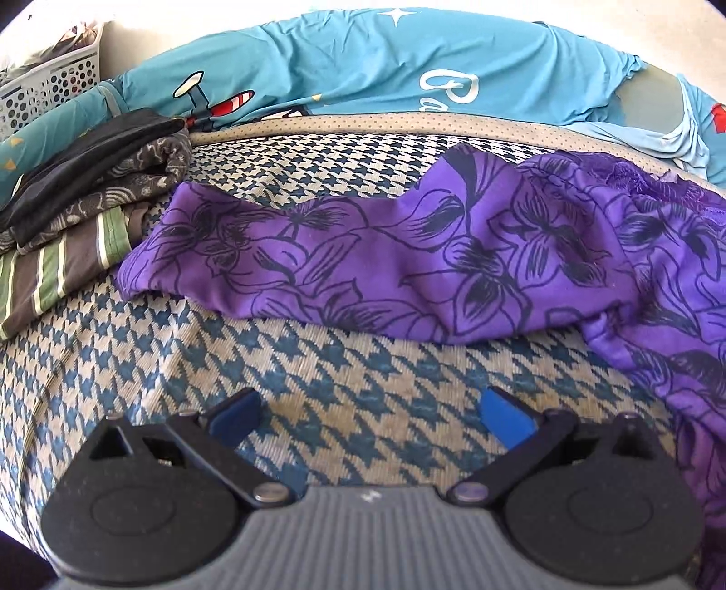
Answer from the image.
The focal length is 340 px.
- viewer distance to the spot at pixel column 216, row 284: 7.4 inches.
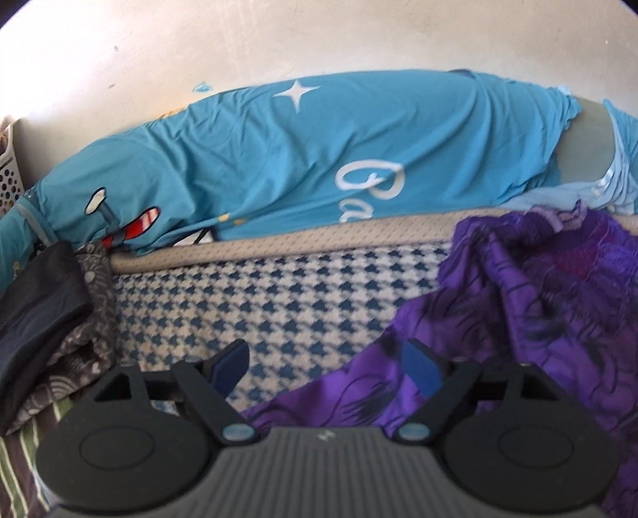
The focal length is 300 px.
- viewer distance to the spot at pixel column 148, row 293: 12.6 inches.
